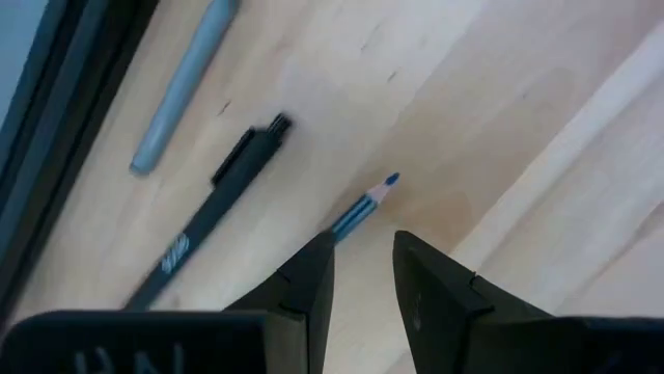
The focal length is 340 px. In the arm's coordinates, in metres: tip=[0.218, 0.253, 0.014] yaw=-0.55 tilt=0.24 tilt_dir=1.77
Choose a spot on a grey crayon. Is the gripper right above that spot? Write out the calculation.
Grey crayon: at (187, 84)
Where the gripper would land: (370, 229)
Error right in the picture ≈ -0.068 m
Error up in the picture ≈ 0.056 m
Picture right, in the arm's axes = (cos(yaw), sin(yaw)) = (cos(-0.55), sin(-0.55)) = (0.853, -0.523)
Picture up, in the arm's axes = (-sin(yaw), cos(yaw)) = (0.523, 0.853)
Move = error right × picture right + error up × picture up = -0.068 × (0.853, -0.523) + 0.056 × (0.523, 0.853) = (-0.029, 0.083) m
New position = tip + move = (0.218, 0.253) + (-0.029, 0.083) = (0.189, 0.336) m
Distance to move = √((-0.029)² + 0.083²) = 0.088 m
Lined up (within 0.02 m)? 0.088 ≥ 0.02, so no
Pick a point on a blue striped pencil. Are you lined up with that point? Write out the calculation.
Blue striped pencil: at (365, 204)
Where the gripper would land: (370, 229)
Error right in the picture ≈ -0.001 m
Error up in the picture ≈ 0.010 m
Picture right, in the arm's axes = (cos(yaw), sin(yaw)) = (cos(-0.55), sin(-0.55)) = (0.853, -0.523)
Picture up, in the arm's axes = (-sin(yaw), cos(yaw)) = (0.523, 0.853)
Move = error right × picture right + error up × picture up = -0.001 × (0.853, -0.523) + 0.010 × (0.523, 0.853) = (0.004, 0.009) m
New position = tip + move = (0.218, 0.253) + (0.004, 0.009) = (0.222, 0.262) m
Distance to move = √(0.004² + 0.009²) = 0.010 m
Lined up (within 0.02 m)? 0.010 < 0.02, so yes
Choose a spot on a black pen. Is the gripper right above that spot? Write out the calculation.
Black pen: at (213, 208)
Where the gripper would land: (370, 229)
Error right in the picture ≈ -0.062 m
Error up in the picture ≈ 0.008 m
Picture right, in the arm's axes = (cos(yaw), sin(yaw)) = (cos(-0.55), sin(-0.55)) = (0.853, -0.523)
Picture up, in the arm's axes = (-sin(yaw), cos(yaw)) = (0.523, 0.853)
Move = error right × picture right + error up × picture up = -0.062 × (0.853, -0.523) + 0.008 × (0.523, 0.853) = (-0.049, 0.039) m
New position = tip + move = (0.218, 0.253) + (-0.049, 0.039) = (0.169, 0.292) m
Distance to move = √((-0.049)² + 0.039²) = 0.063 m
Lined up (within 0.02 m)? 0.063 ≥ 0.02, so no
